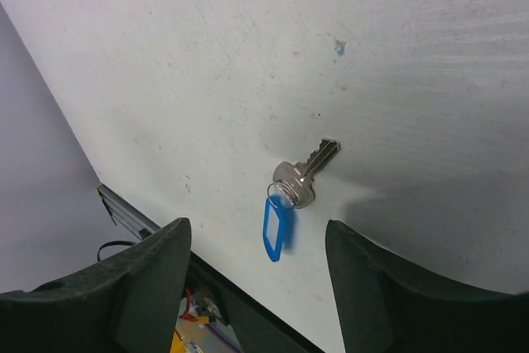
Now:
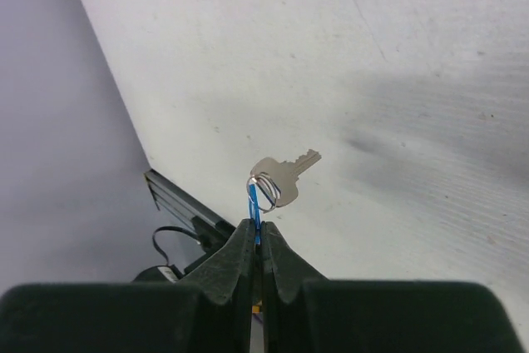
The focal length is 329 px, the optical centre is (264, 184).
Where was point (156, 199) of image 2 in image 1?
[112, 214]
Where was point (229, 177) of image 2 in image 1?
[157, 188]
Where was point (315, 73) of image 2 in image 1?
[189, 80]
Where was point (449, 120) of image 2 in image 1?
[291, 120]
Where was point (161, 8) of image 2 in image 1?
[68, 22]
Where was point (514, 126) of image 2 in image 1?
[336, 123]
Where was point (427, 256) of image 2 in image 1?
[312, 257]
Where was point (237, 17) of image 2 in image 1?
[122, 29]
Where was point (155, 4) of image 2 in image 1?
[62, 18]
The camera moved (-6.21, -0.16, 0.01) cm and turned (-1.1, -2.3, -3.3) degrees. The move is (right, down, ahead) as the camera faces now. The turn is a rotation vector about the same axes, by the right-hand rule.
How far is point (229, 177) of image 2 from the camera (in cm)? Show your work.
In image 1: (157, 188)
Lens distortion: small
Without the rotation = (157, 188) rotated by (1.1, 2.3, 3.3) degrees = (172, 176)
Shift in x = 172 - 229 = -57 px
Pixels from centre = 172 - 264 = -92 px
Depth = (focal length * move right - pixels from centre * move ahead) / shift = (329 * (-6.21) - (-92) * 0.01) / (-57) = (-2043.09 - (-0.92)) / (-57) = -2042.17 / (-57) = 35.8 cm
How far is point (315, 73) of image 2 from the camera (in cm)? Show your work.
In image 1: (189, 80)
Lens distortion: small
Without the rotation = (189, 80) rotated by (1.1, 2.3, 3.3) degrees = (209, 70)
Shift in x = 209 - 315 = -106 px
Pixels from centre = 209 - 264 = -55 px
Depth = (focal length * move right - pixels from centre * move ahead) / shift = (329 * (-6.21) - (-55) * 0.01) / (-106) = (-2043.09 - (-0.55)) / (-106) = -2042.54 / (-106) = 19.3 cm
